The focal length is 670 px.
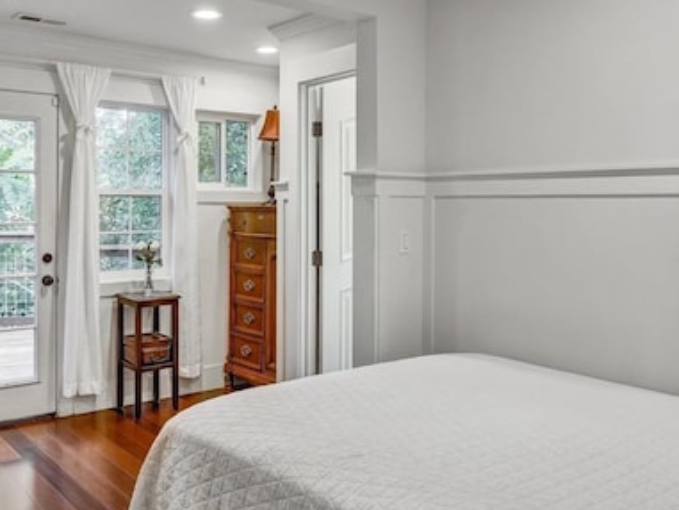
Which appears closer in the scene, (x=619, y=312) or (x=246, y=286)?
(x=619, y=312)

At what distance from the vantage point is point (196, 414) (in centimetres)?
197

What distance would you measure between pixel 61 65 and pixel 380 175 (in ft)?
7.54

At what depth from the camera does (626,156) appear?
2468mm

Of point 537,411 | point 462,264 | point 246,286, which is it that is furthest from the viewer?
point 246,286

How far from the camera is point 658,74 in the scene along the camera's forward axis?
236 cm

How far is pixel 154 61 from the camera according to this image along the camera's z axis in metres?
4.42

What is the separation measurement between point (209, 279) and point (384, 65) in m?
2.46

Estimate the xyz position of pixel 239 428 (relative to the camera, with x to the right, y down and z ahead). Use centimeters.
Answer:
(-27, 47, 184)

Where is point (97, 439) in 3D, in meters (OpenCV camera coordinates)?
(-1.40, 1.05, 3.82)

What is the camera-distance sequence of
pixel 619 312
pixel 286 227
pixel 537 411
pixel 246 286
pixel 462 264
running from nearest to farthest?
pixel 537 411 < pixel 619 312 < pixel 462 264 < pixel 286 227 < pixel 246 286

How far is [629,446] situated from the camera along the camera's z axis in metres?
1.82

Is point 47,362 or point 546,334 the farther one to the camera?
point 47,362

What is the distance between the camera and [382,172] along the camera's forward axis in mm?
2953

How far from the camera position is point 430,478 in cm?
157

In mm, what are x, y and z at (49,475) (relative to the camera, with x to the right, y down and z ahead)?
(-1444, 1088, 3293)

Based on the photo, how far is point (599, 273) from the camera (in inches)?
101

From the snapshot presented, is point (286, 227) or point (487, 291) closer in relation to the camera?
point (487, 291)

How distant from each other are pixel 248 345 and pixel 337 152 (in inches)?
62.3

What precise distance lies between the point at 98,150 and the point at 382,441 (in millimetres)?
3256

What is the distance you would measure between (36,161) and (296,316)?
74.2 inches

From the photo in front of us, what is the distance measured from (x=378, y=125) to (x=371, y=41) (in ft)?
1.23

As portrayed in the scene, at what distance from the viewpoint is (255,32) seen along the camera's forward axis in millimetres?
4036
